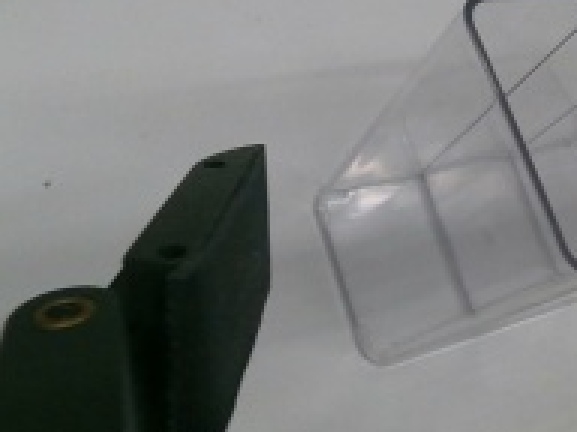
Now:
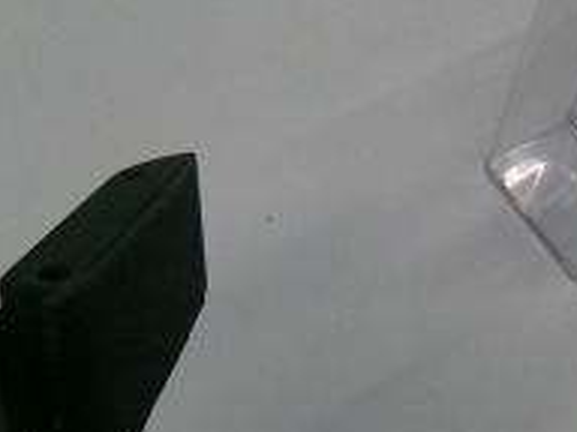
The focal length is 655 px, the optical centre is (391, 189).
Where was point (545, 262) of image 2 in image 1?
[340, 322]
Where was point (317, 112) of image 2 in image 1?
[153, 74]
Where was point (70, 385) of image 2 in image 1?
on the gripper
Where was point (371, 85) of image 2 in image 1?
[227, 64]
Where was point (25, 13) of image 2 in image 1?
out of view
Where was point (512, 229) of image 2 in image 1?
[319, 276]
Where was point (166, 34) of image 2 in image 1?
out of view
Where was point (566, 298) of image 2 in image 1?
[347, 368]
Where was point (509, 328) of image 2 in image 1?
[275, 385]
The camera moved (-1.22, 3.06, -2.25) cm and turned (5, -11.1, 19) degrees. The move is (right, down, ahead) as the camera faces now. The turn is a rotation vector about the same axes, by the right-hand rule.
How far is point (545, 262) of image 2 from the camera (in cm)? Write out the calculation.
Same point in image 1: (340, 322)
Lens distortion: small
Corrected for the turn = (340, 322) rotated by (-5, 11.1, -19) degrees = (523, 372)
Disparity in y = 372 - 262 = 110 px
Pixels from centre = 372 - 189 = 183 px
Depth = (focal length * move down - pixels from centre * move ahead) / disparity = (655 * 3.06 - 183 * (-2.25)) / 110 = (2004.3 - (-411.75)) / 110 = 2416.05 / 110 = 22.0 cm
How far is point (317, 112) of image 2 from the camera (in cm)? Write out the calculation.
Same point in image 1: (153, 74)
Lens distortion: small
Corrected for the turn = (153, 74) rotated by (-5, 11.1, -19) degrees = (274, 194)
Disparity in y = 194 - 112 = 82 px
Pixels from centre = 194 - 189 = 5 px
Depth = (focal length * move down - pixels from centre * move ahead) / disparity = (655 * 3.06 - 5 * (-2.25)) / 82 = (2004.3 - (-11.25)) / 82 = 2015.55 / 82 = 24.6 cm
